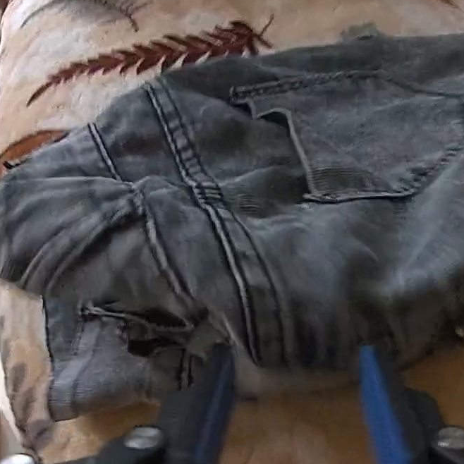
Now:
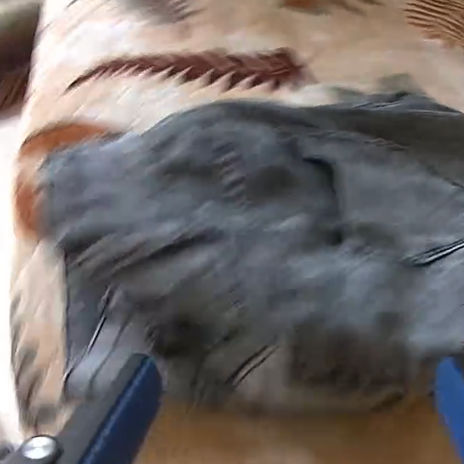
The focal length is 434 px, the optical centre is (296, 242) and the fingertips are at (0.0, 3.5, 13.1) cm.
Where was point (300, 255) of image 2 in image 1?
[260, 213]
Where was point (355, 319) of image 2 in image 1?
[320, 275]
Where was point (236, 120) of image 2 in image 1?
[181, 87]
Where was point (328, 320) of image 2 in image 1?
[290, 280]
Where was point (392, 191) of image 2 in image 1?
[359, 126]
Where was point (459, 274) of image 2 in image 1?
[444, 205]
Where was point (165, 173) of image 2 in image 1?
[116, 156]
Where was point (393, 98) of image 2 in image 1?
[357, 40]
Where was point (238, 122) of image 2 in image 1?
[183, 89]
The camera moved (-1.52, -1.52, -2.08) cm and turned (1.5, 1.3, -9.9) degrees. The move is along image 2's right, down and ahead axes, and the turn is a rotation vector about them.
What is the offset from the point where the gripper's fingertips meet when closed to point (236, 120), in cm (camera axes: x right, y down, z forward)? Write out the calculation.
Match in image 1: (181, 87)
Lens distortion: too large to triangulate
Estimated depth ≈ 25.1 cm
Right of the camera ≈ -3.6 cm
Down from the camera ≈ -7.3 cm
From the fingertips = (right, down, depth) - fingertips = (-3.6, -7.3, 25.1) - (0.0, 3.5, 13.1) = (-3.6, -10.8, 12.0) cm
Is that point where the fingertips would close? no
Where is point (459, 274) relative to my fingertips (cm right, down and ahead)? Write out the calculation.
Match in image 1: (444, 205)
Lens distortion: small
Without the rotation = (444, 205) rotated by (-1.5, -1.3, 9.9) degrees = (436, 242)
Disparity in y = 242 - 274 = -32 px
Pixels from centre = 242 - 242 = 0 px
Depth = (focal length * move down - pixels from centre * move ahead) / disparity = (434 * (-1.52) - 0 * (-2.08)) / (-32) = (-659.68 - 0) / (-32) = -659.68 / (-32) = 20.6 cm
Right of the camera ≈ 8.2 cm
Down from the camera ≈ 1.6 cm
From the fingertips = (right, down, depth) - fingertips = (8.2, 1.6, 20.6) - (0.0, 3.5, 13.1) = (8.2, -1.9, 7.5) cm
Is that point where the fingertips would close? no
